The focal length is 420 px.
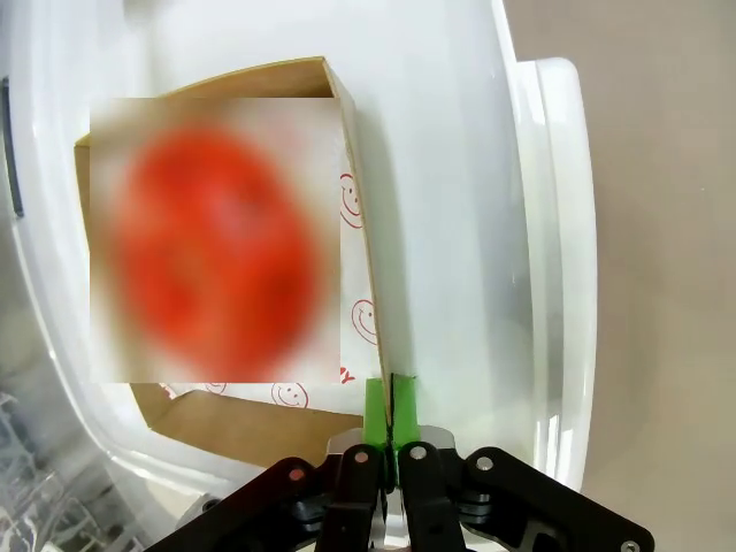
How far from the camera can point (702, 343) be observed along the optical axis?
0.377ft

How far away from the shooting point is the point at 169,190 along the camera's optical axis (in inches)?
5.15

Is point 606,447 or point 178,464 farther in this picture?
point 178,464

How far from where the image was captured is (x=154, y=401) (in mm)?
174

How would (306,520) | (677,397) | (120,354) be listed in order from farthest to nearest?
1. (120,354)
2. (677,397)
3. (306,520)

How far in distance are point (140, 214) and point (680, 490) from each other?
25.3 cm

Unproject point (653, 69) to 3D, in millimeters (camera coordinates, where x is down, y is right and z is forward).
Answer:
(-66, 89, 96)

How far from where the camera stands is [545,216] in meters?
0.103

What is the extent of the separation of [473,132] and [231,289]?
0.304 feet

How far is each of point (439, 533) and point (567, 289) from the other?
7.1 cm

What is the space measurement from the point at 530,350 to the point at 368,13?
12.6 cm

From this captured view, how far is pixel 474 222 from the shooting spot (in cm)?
12.7

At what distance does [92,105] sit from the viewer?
17.3 cm

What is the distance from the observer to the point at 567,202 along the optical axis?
0.321ft

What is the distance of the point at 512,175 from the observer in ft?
0.384

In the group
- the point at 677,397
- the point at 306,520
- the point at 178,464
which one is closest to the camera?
the point at 306,520

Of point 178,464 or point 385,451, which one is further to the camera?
point 178,464

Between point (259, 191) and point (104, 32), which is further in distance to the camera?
point (104, 32)

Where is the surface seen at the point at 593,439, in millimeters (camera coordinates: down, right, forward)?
(63, 90, 141)

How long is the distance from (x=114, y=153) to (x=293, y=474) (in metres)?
0.128

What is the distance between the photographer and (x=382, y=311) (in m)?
0.147

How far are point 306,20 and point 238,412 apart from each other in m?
0.163

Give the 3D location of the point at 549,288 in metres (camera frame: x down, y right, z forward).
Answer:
(0.002, 0.050, 0.109)
